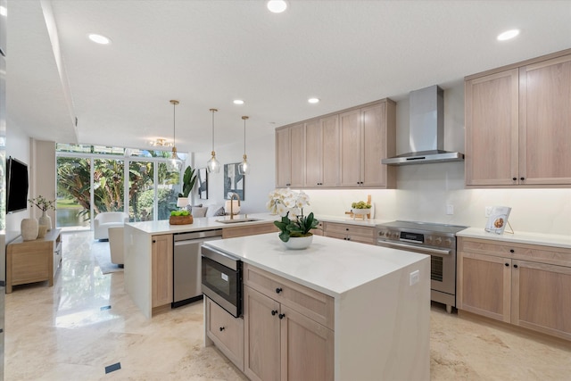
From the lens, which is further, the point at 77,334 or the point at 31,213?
the point at 31,213

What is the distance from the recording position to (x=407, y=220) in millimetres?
3670

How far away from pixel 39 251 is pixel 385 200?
4789 mm

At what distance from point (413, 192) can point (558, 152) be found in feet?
4.80

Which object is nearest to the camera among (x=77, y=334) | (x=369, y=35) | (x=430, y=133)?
(x=369, y=35)

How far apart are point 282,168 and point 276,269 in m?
3.66

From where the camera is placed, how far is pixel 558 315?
2227 mm

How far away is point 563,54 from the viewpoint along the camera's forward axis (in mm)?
2326

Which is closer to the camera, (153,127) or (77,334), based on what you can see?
(77,334)

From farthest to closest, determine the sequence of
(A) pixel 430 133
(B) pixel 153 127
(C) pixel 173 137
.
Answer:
1. (C) pixel 173 137
2. (B) pixel 153 127
3. (A) pixel 430 133

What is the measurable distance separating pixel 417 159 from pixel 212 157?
2.61 metres

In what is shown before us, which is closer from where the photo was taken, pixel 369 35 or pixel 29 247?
pixel 369 35

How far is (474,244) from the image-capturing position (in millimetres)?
2658

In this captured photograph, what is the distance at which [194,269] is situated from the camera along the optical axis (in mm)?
3086

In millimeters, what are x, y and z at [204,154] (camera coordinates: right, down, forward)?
(-2477, -1095, 8273)

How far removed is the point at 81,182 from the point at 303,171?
6.35 meters

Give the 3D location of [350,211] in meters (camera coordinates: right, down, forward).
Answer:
(1.04, 0.33, 4.35)

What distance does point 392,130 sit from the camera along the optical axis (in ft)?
12.0

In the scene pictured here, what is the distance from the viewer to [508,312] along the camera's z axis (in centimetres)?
246

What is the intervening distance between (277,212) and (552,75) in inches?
108

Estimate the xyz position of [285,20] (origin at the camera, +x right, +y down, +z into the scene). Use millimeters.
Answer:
(3, -1198, 1896)

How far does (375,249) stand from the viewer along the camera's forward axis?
6.35 feet

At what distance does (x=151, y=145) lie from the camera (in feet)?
23.2
